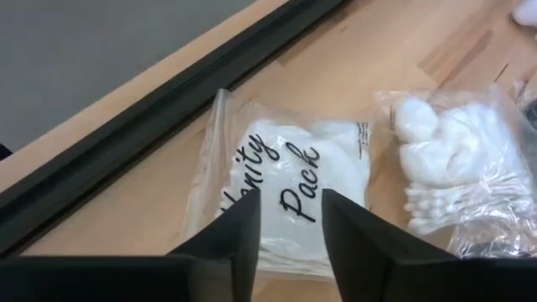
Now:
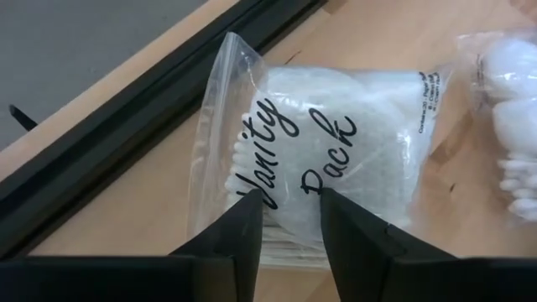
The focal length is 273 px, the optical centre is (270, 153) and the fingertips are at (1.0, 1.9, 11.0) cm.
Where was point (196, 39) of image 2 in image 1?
[176, 80]
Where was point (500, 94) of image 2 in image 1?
[404, 138]
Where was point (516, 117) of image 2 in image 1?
[414, 156]
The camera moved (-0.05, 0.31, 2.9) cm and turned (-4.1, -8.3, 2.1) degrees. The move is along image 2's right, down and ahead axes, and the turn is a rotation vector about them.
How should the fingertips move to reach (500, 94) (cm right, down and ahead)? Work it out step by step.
Match in image 1: (404, 138)
Lens distortion: small
Without the rotation = (404, 138) rotated by (4.1, 8.3, -2.1) degrees = (457, 110)
Parallax in x = 457 - 500 = -43 px
Pixels from centre = 457 - 270 = 187 px
Depth = (focal length * move right - pixels from centre * move ahead) / parallax = (273 * (-0.05) - 187 * 2.9) / (-43) = (-13.65 - 542.3) / (-43) = -555.95 / (-43) = 12.9 cm
Right of the camera ~ 11.1 cm
Down from the camera ~ -2.8 cm
From the fingertips = (right, down, depth) - fingertips = (11.1, -2.8, 12.9) - (1.0, 1.9, 11.0) = (10.1, -4.7, 1.9) cm
Between the fingers? no
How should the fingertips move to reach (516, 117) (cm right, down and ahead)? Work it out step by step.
Match in image 1: (414, 156)
Lens distortion: small
Without the rotation = (414, 156) rotated by (4.1, 8.3, -2.1) degrees = (469, 129)
Parallax in x = 469 - 516 = -47 px
Pixels from centre = 469 - 270 = 199 px
Depth = (focal length * move right - pixels from centre * move ahead) / parallax = (273 * (-0.05) - 199 * 2.9) / (-47) = (-13.65 - 577.1) / (-47) = -590.75 / (-47) = 12.6 cm
Right of the camera ~ 11.6 cm
Down from the camera ~ -1.7 cm
From the fingertips = (right, down, depth) - fingertips = (11.6, -1.7, 12.6) - (1.0, 1.9, 11.0) = (10.6, -3.6, 1.6) cm
Between the fingers? no
